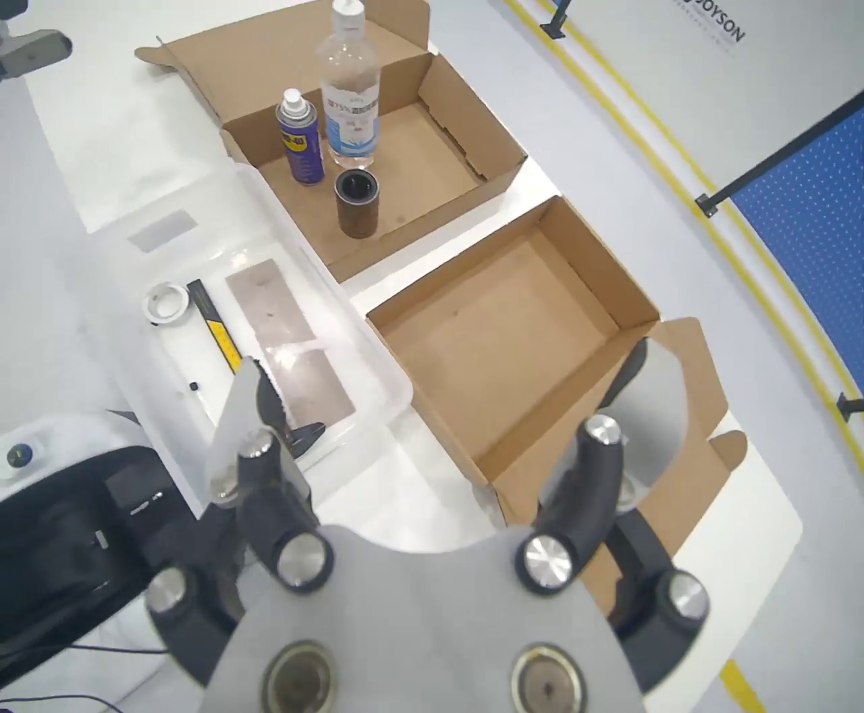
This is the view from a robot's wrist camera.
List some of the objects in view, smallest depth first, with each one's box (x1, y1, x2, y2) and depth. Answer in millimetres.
clear plastic bottle: [319, 0, 381, 168], 318 mm
blue spray can: [276, 88, 325, 185], 337 mm
white tape roll: [142, 282, 190, 324], 355 mm
yellow black utility knife: [187, 280, 242, 373], 360 mm
clear plastic bin: [67, 163, 412, 514], 382 mm
brown cylindrical can: [335, 169, 379, 239], 385 mm
open cardboard box: [369, 197, 747, 611], 433 mm
open cardboard box: [136, 0, 525, 282], 482 mm

